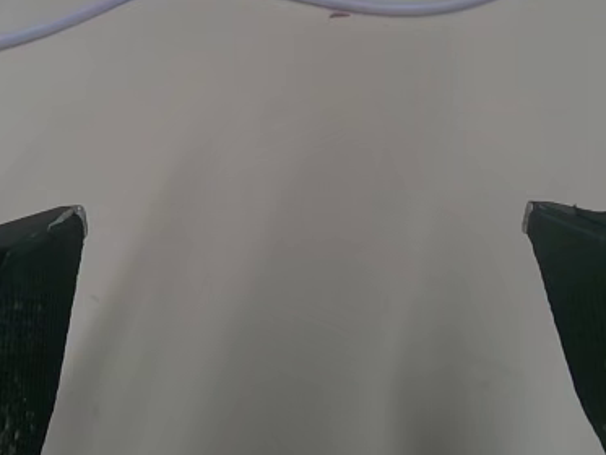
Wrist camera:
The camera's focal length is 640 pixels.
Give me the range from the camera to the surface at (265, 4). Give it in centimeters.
22.1 cm
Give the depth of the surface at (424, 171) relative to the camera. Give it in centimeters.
18.5 cm
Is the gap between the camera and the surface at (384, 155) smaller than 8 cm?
no
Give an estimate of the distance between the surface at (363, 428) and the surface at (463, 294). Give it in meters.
0.041 m
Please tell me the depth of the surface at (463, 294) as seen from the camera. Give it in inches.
6.5 in
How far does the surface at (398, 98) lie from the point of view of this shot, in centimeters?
20.0 cm
